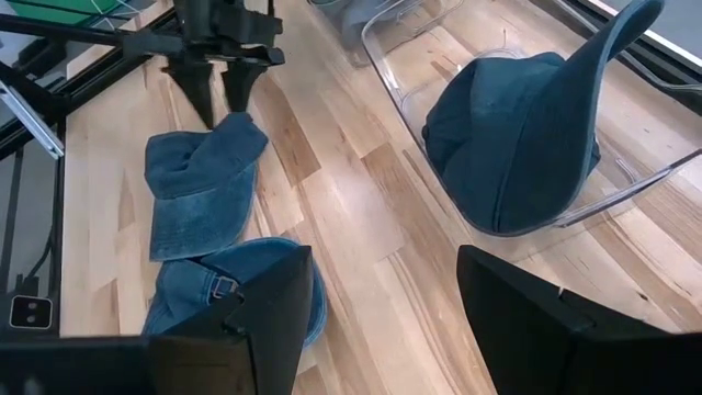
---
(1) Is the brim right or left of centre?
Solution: left
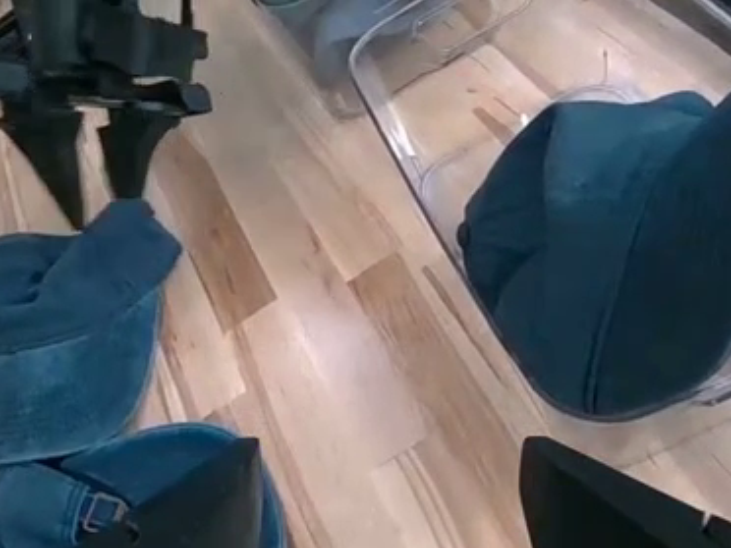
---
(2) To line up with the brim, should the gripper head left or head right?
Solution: left
